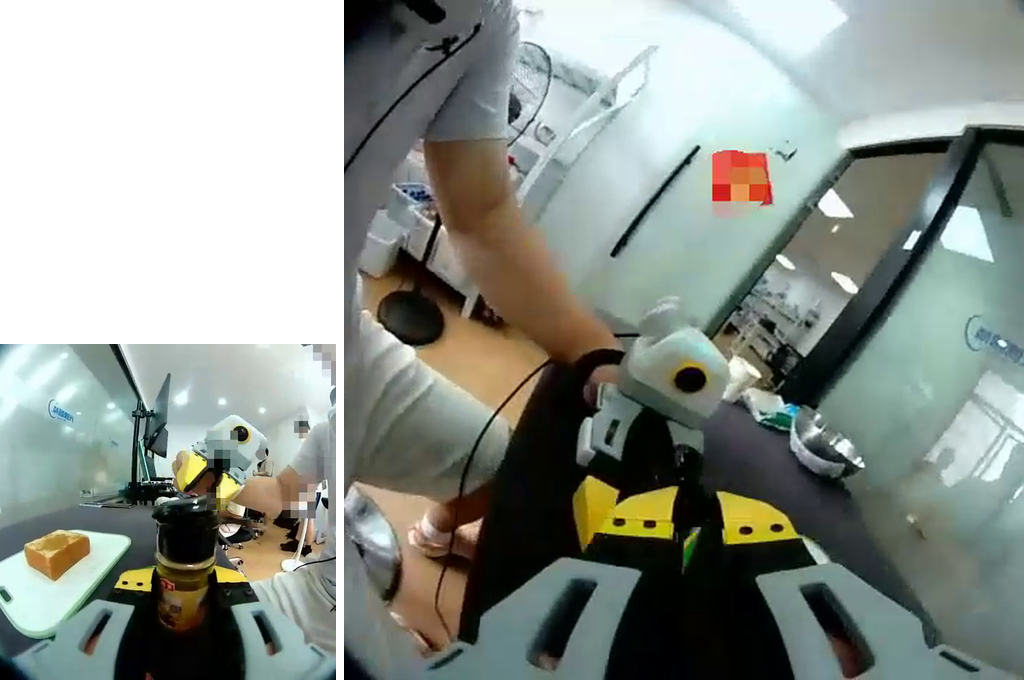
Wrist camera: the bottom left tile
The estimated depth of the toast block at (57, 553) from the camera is 15 cm.
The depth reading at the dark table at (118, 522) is 45 cm.
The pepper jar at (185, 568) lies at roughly 8 cm from the camera.
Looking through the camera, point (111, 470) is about 136 cm away.
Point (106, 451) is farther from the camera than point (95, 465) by 17 cm.
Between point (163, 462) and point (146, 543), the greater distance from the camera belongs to point (163, 462).
